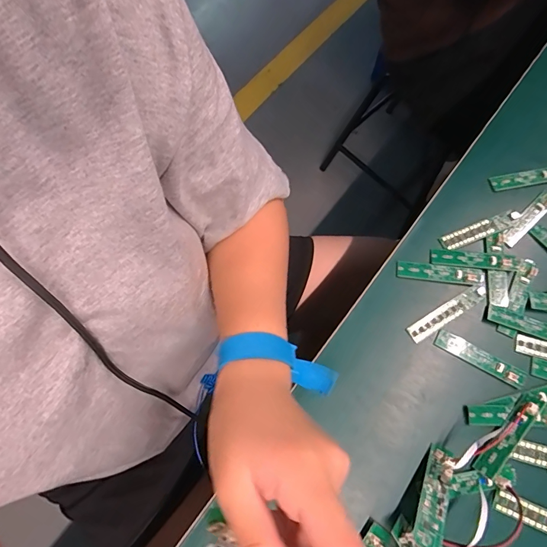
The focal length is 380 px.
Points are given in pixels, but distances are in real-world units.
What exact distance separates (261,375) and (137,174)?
13.2 centimetres

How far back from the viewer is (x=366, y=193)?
1.151 metres

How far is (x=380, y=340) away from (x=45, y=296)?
0.285 m

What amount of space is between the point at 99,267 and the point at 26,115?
8.8 centimetres

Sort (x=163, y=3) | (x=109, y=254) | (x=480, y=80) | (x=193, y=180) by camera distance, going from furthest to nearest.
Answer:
1. (x=480, y=80)
2. (x=193, y=180)
3. (x=109, y=254)
4. (x=163, y=3)

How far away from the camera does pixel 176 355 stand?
33.6 centimetres

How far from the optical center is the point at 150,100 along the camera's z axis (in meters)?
0.200

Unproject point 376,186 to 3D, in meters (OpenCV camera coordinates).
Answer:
(0.303, -0.256, 1.105)

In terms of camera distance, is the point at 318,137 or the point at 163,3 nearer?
the point at 163,3

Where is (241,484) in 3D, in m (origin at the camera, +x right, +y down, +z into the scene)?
(-0.015, 0.097, 0.173)

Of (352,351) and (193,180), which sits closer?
(193,180)

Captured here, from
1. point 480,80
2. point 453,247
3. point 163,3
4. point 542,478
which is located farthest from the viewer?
point 480,80

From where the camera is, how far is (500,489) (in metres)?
0.317

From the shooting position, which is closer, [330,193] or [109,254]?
[109,254]

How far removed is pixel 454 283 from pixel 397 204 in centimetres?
76.2

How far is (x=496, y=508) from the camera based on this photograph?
316 millimetres

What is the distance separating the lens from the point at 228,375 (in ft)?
0.721

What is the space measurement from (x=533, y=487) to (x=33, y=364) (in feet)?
1.314

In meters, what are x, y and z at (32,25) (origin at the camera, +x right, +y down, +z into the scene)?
(-0.100, -0.103, 0.157)

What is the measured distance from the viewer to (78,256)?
8.64 inches

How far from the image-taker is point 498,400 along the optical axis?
1.125ft

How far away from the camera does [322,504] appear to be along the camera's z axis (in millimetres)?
154

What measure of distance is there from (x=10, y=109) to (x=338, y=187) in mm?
1111
